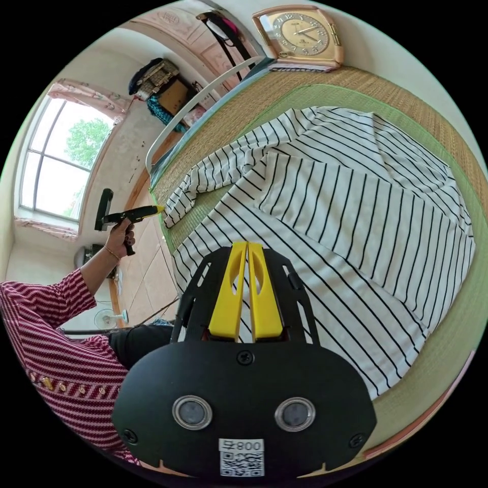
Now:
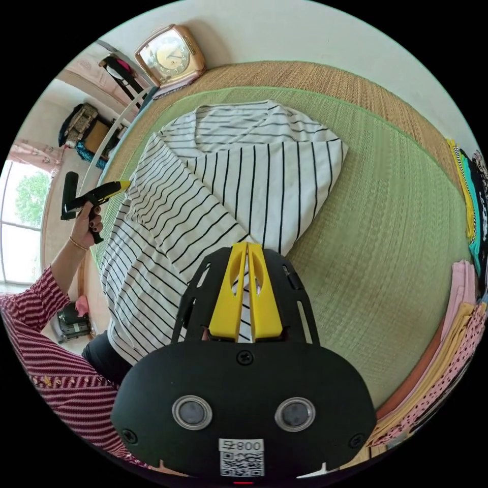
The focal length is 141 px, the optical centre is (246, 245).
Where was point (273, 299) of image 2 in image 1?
on the gripper
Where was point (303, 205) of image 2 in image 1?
out of view
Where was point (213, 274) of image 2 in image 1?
on the gripper
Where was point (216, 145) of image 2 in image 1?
[408, 183]
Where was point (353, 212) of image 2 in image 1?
out of view
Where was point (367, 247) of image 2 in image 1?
out of view
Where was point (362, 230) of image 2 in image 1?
out of view
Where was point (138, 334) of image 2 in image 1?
hidden
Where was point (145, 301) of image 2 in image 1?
hidden
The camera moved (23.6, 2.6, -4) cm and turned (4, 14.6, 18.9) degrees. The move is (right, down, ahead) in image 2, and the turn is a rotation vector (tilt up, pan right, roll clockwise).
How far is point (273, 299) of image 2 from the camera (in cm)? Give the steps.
Match in image 1: it moves with the camera, so can't triangulate
Depth: about 7.2 cm
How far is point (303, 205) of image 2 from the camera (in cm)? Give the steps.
Match in image 1: out of view, so can't triangulate
Depth: about 16.6 cm
